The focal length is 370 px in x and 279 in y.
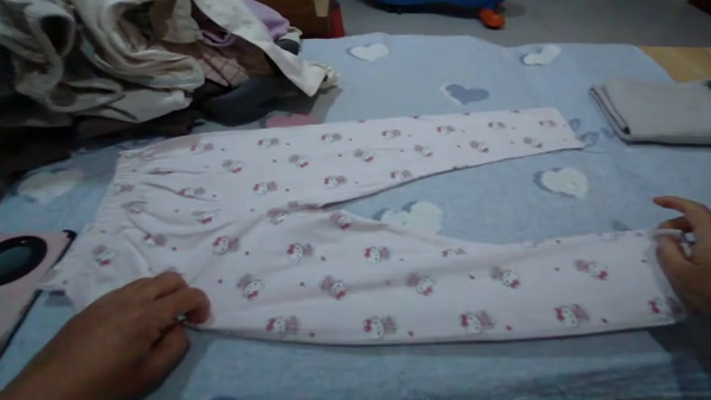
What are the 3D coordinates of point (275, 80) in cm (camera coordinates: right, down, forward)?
(-11.2, -21.9, 48.5)

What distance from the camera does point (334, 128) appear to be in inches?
19.84

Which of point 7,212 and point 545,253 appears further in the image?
point 7,212

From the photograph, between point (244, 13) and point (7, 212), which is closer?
point (244, 13)

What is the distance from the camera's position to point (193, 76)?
439 millimetres

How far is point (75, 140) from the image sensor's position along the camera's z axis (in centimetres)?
47.7

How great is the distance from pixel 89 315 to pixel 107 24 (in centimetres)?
35.2

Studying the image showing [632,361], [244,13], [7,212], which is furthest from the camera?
[7,212]

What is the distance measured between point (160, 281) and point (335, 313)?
148mm

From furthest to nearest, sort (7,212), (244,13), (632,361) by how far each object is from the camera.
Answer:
(7,212) → (244,13) → (632,361)

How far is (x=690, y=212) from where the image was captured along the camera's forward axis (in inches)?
12.31

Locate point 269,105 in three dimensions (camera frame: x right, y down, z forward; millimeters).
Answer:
(-125, -181, 514)

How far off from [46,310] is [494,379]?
1.302ft

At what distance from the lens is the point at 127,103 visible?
0.447m

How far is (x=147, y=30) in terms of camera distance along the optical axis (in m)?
0.435

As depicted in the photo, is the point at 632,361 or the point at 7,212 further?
the point at 7,212

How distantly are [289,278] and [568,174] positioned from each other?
36.5cm

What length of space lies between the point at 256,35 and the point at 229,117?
162 millimetres

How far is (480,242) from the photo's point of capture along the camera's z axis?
1.317 feet

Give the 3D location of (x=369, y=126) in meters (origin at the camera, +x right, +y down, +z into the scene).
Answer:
(0.020, -0.138, 0.505)

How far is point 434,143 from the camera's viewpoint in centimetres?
48.5

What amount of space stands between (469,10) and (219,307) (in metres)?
1.907

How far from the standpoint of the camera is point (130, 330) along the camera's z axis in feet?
0.994
